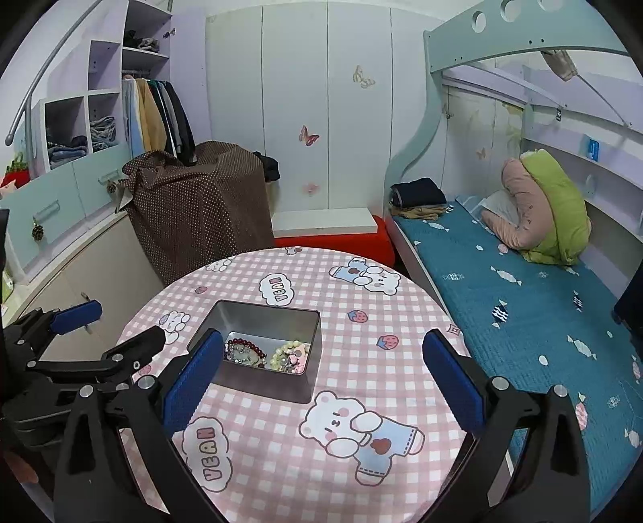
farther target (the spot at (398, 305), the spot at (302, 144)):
the spot at (302, 144)
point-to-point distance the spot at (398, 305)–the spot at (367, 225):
1.05 m
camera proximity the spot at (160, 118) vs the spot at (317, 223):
the spot at (160, 118)
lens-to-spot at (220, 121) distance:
1.28 m
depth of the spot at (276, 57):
1.09 m
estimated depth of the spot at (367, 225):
1.40 m
